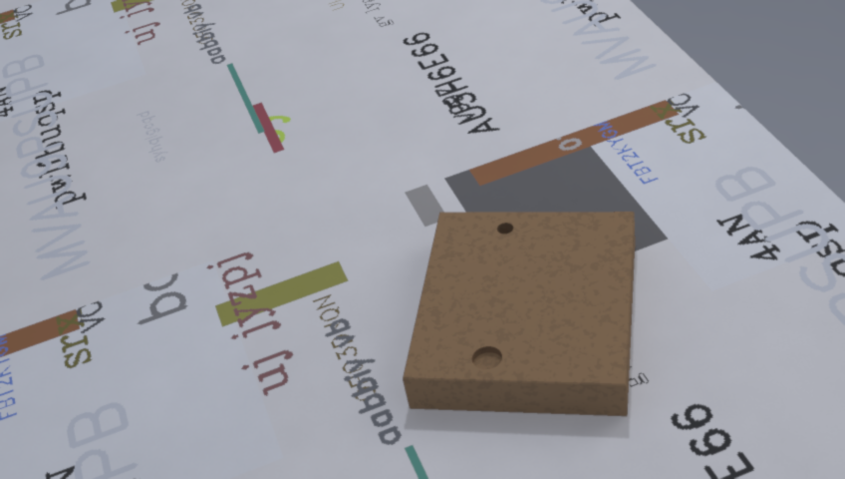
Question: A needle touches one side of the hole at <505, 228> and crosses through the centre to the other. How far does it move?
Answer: 7 millimeters

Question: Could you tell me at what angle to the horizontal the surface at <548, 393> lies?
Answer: 90 degrees

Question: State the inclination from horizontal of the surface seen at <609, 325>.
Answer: 0 degrees

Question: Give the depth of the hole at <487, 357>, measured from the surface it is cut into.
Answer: 4 millimeters

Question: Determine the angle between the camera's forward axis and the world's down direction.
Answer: 48 degrees

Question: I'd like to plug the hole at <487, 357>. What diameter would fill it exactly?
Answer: 12 millimeters

